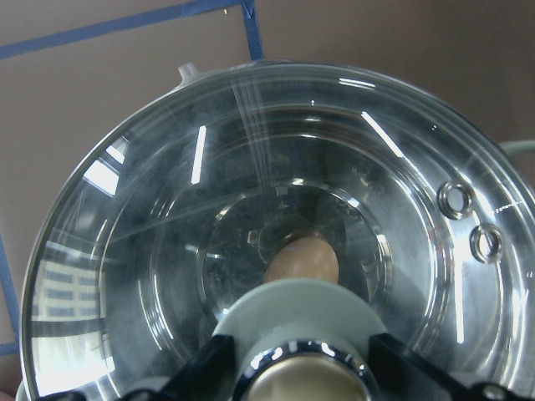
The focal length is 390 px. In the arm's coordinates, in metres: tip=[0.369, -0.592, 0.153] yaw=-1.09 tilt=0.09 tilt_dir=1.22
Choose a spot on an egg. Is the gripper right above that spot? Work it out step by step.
Egg: at (309, 256)
Going straight down, the gripper lands at: (298, 343)
Gap right in the image ≈ 0.008 m
Gap up in the image ≈ 0.022 m
Image right, in the arm's axes = (cos(yaw), sin(yaw)) = (cos(-1.09), sin(-1.09)) = (0.462, -0.887)
Image up, in the arm's axes = (-sin(yaw), cos(yaw)) = (0.887, 0.462)
Move = gap right × image right + gap up × image up = 0.008 × (0.462, -0.887) + 0.022 × (0.887, 0.462) = (0.023, 0.003) m
Target = tip + move = (0.369, -0.592) + (0.023, 0.003) = (0.392, -0.589) m
Length of the move = √(0.023² + 0.003²) = 0.023 m
Lined up (within 0.02 m)? 0.023 ≥ 0.02, so no
